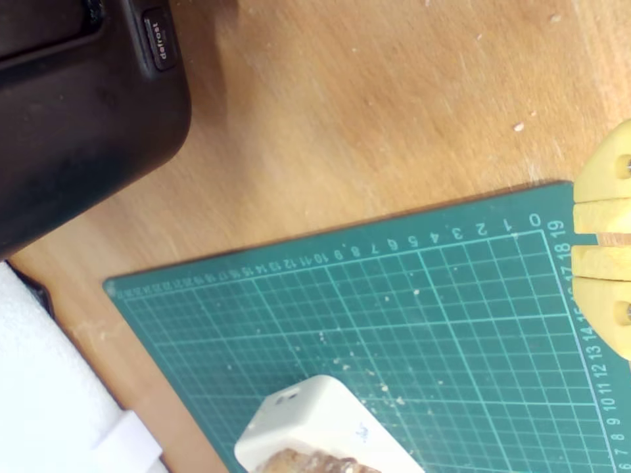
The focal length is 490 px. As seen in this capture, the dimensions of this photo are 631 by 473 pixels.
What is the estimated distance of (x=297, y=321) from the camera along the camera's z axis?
15.51 inches

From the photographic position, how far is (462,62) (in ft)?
0.822

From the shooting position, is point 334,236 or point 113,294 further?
point 113,294

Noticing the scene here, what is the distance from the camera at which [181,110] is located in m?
0.284

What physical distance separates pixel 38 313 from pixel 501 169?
0.517m

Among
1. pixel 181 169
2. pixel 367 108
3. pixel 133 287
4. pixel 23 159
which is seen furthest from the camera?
pixel 133 287

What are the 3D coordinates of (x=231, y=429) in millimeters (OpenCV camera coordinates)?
(-90, 207, 520)

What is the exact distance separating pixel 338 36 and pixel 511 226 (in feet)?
0.469

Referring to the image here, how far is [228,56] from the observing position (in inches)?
12.02

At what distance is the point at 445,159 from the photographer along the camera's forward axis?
0.912 ft

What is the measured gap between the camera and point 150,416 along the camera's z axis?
1.941 ft

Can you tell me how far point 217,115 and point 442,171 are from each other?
0.155 m

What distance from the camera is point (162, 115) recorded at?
0.271 metres

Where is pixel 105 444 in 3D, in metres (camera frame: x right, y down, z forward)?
(-0.252, 0.249, 0.578)

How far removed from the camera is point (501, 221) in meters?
0.279

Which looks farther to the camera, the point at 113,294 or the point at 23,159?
the point at 113,294

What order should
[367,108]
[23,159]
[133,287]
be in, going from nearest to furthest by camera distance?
[23,159] < [367,108] < [133,287]

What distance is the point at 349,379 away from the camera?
1.313 ft

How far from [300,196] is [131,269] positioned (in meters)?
0.217

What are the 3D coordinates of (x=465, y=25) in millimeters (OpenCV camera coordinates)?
(72, -102, 242)

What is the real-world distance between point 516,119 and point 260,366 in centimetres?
30.4

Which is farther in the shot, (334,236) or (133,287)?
(133,287)

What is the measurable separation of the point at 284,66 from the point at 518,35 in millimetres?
128
